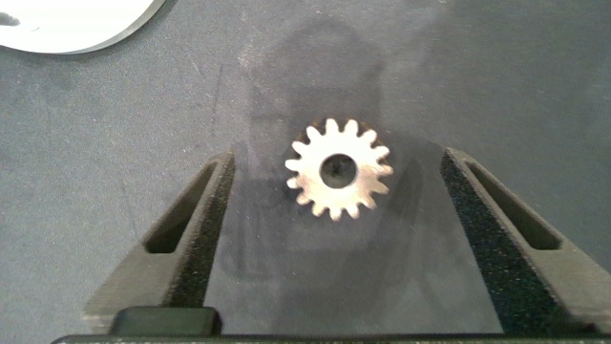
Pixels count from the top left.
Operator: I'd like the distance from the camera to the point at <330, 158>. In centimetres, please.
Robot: Approx. 13.8 centimetres.
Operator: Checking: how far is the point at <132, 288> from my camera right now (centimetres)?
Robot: Approx. 6.8 centimetres.
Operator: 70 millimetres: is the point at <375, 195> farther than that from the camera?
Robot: Yes.
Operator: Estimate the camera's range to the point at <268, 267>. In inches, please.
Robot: Approx. 6.6 inches.
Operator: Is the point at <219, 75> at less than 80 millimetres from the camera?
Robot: No.
